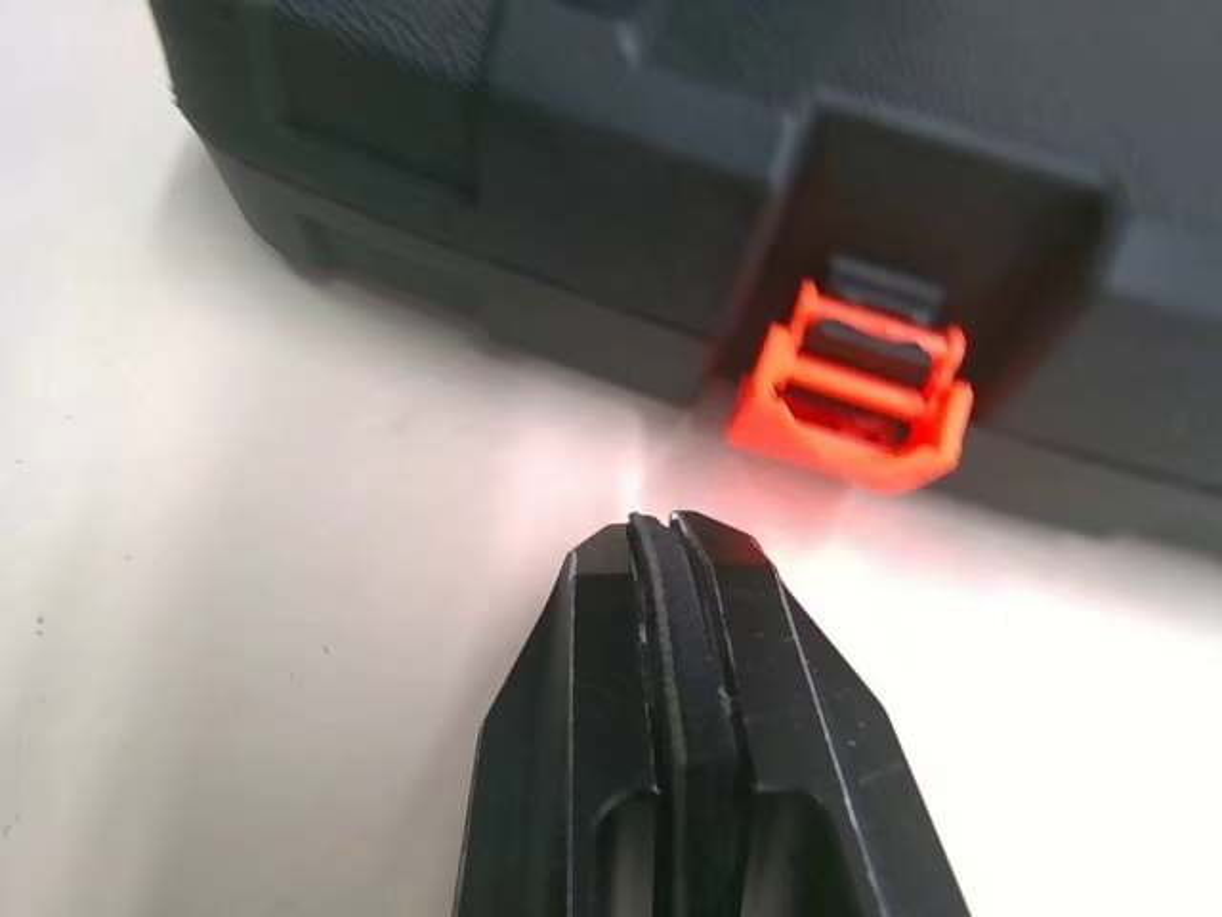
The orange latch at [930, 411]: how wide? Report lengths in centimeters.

Roughly 2.7 centimeters.

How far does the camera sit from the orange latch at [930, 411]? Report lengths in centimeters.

Roughly 9.9 centimeters.

